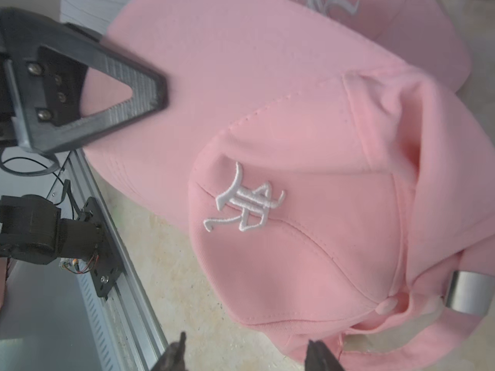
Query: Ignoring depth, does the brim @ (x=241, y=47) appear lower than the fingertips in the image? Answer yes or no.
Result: No.
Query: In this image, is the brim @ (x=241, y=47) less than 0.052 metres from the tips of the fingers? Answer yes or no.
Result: No.
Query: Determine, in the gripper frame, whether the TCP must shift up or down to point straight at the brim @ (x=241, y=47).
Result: Up.
